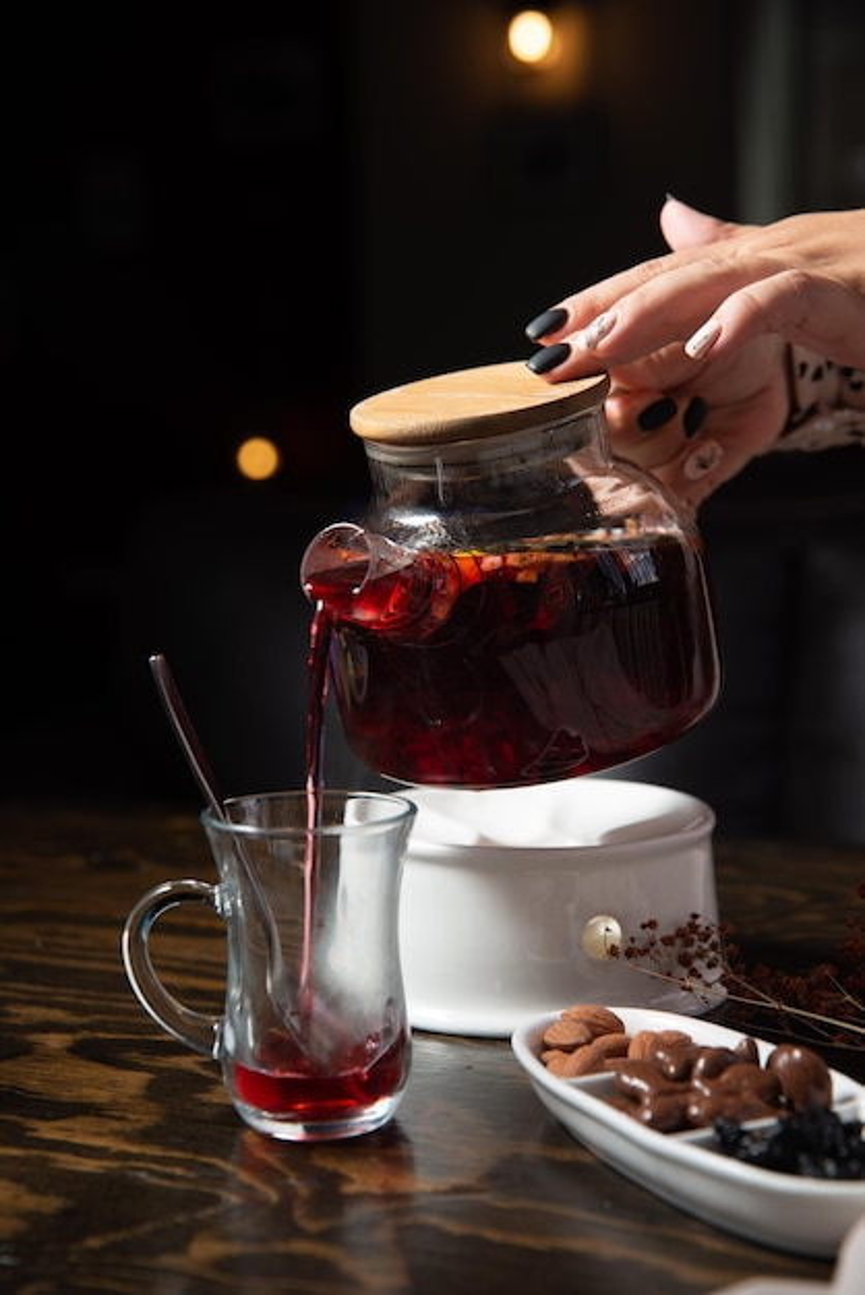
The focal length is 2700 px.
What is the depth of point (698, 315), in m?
1.04
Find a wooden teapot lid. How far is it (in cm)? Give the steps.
Pixel: (472, 406)
Opposite edges: (350, 420), (609, 385)
Span in the image = √((609 − 350)² + (420 − 385)²) = 261 px
Real span ≈ 9.1 cm
Distance = focal length × real span ÷ span in the image = 2700 × 9.1 ÷ 261 = 94.1 cm
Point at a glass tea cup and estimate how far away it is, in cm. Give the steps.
Pixel: (317, 969)
Opposite edges: (292, 791), (305, 1138)
Span in the image = √((305 − 292)² + (1138 − 791)²) = 347 px
Real span ≈ 11.0 cm
Distance = focal length × real span ÷ span in the image = 2700 × 11.0 ÷ 347 = 85.6 cm
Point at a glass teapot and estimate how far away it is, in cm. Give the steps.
Pixel: (508, 590)
Opposite edges: (429, 379), (578, 772)
Span in the image = √((578 − 429)² + (772 − 379)²) = 420 px
Real span ≈ 14.8 cm
Distance = focal length × real span ÷ span in the image = 2700 × 14.8 ÷ 420 = 95.1 cm
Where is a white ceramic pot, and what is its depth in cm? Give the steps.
Pixel: (545, 900)
Opposite edges: (404, 950), (710, 838)
Span in the image = √((710 − 404)² + (950 − 838)²) = 326 px
Real span ≈ 11.7 cm
Distance = focal length × real span ÷ span in the image = 2700 × 11.7 ÷ 326 = 96.9 cm
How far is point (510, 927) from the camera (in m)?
0.97
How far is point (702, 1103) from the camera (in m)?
0.81
